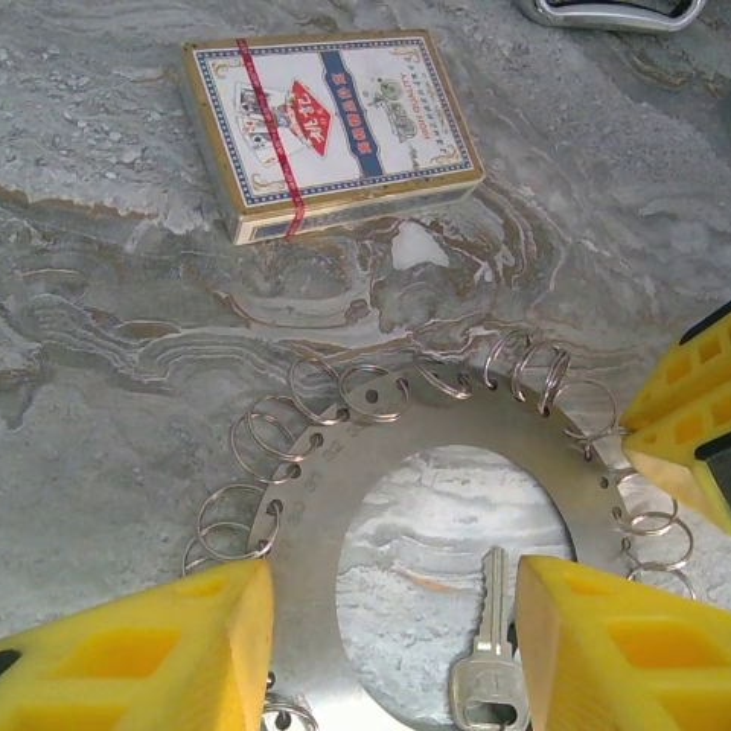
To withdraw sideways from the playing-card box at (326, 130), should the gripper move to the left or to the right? right
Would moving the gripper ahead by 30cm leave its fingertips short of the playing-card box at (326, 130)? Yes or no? no
